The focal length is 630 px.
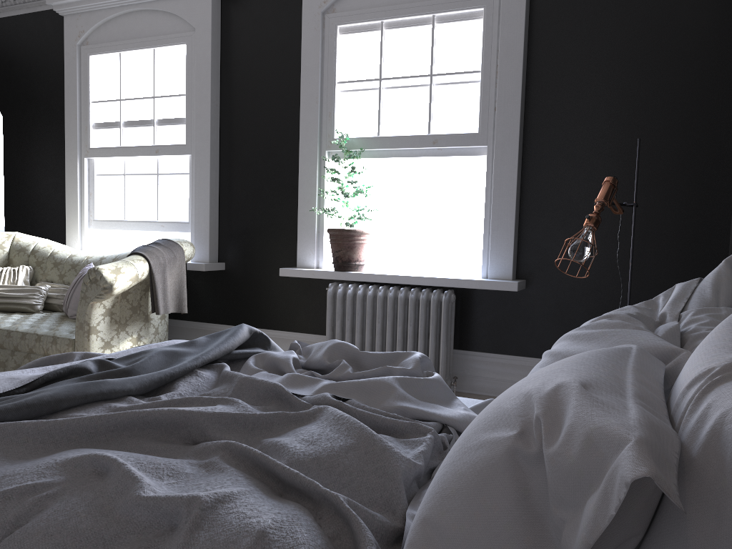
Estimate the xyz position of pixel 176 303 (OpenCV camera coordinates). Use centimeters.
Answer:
(-146, 12, 486)

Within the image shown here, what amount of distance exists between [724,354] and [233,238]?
5.15 m

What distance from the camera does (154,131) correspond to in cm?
605

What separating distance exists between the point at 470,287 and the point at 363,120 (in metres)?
1.64

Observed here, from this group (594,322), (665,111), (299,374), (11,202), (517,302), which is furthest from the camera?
(11,202)

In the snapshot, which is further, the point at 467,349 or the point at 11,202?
the point at 11,202

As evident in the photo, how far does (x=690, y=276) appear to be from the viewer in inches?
170

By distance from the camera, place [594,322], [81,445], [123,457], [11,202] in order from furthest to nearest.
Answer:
[11,202]
[594,322]
[81,445]
[123,457]

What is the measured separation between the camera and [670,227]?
4.34 meters

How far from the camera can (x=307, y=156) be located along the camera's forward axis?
5327 mm

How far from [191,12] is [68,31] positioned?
155 centimetres

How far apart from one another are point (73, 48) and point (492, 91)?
431cm

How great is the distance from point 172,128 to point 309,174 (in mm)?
1584

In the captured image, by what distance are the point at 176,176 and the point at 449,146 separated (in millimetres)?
2724

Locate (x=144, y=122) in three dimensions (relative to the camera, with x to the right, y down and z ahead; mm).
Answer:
(-2138, -1585, 6105)

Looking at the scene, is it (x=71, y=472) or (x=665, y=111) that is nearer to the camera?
(x=71, y=472)

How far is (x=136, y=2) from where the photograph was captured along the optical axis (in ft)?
19.5

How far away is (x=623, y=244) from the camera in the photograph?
14.7ft

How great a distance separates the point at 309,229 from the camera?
211 inches

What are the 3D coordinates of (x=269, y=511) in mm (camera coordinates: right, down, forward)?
(-184, 427, 1206)

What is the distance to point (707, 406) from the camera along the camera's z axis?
0.94 metres

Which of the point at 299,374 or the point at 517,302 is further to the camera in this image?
the point at 517,302

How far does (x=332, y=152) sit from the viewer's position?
5.32 metres
